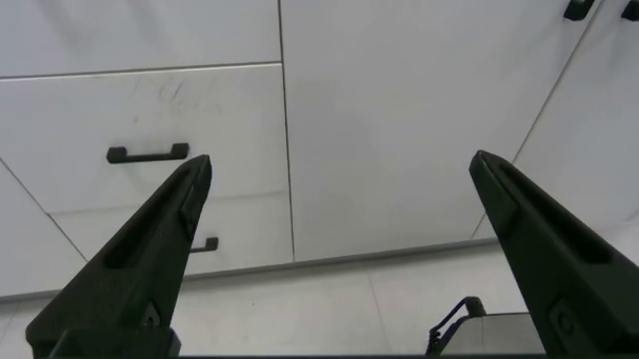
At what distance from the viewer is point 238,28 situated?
0.380 meters

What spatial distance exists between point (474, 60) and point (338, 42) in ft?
0.614

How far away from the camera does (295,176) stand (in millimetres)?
539

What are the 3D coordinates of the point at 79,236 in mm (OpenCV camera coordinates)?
(-402, 95, 570)

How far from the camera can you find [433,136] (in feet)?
1.743

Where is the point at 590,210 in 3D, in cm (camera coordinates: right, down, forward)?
(60.0, 6.8, 75.6)

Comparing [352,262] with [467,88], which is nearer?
[467,88]

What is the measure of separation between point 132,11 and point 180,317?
0.609m

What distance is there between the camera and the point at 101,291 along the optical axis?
0.073 m

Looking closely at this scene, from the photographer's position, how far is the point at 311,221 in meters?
0.619

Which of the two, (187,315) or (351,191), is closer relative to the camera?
(351,191)

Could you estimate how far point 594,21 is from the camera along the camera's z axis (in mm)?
446

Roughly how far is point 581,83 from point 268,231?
54.7 centimetres

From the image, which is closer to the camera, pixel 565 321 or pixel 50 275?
pixel 565 321

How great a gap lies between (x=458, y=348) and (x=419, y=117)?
1.159 feet

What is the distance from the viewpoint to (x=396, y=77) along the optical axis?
1.479 feet

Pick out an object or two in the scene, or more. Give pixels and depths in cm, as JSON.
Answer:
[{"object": "black drawer handle", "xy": [147, 155], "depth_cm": 45.2}]

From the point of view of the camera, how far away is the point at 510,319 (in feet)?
1.634
